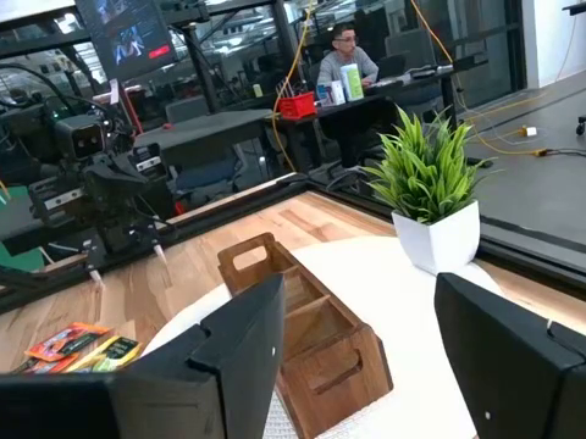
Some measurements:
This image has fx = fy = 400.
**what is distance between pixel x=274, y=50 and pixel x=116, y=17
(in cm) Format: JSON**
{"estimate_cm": 245.4}

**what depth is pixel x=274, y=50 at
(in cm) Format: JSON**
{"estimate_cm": 341.2}

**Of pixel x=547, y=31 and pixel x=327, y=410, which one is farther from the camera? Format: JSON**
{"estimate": "pixel x=547, y=31"}

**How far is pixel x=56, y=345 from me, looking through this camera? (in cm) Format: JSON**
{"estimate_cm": 51.8}

